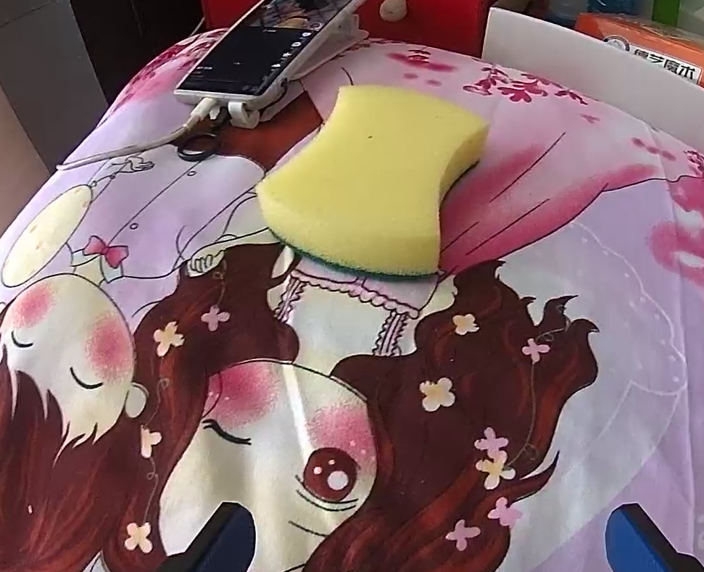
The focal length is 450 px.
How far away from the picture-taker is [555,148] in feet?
0.76

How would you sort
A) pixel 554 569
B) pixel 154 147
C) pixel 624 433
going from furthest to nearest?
pixel 154 147 → pixel 624 433 → pixel 554 569

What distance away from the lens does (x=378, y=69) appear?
0.938ft

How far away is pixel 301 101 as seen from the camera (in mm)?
269

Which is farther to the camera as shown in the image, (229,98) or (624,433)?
(229,98)

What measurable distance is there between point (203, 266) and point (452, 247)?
108mm

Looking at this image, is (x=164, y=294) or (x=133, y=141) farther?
(x=133, y=141)

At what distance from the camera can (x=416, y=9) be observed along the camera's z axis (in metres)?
0.33

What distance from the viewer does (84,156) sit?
245 millimetres

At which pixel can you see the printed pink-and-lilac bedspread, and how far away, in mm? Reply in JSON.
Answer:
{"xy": [611, 336], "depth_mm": 162}

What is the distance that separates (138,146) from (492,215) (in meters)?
0.20

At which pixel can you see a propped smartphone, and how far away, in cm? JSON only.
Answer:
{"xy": [278, 35], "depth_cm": 26.4}

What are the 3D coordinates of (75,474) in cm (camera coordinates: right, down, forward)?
(-11.8, 6.8, 14.6)

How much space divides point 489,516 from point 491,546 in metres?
0.01

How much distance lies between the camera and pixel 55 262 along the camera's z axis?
18.8 centimetres

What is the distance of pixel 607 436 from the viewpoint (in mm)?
138

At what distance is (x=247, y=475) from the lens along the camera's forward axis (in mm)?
145

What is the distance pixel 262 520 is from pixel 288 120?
21.7 cm

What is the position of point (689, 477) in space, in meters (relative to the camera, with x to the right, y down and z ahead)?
(0.131, 0.069, 0.124)
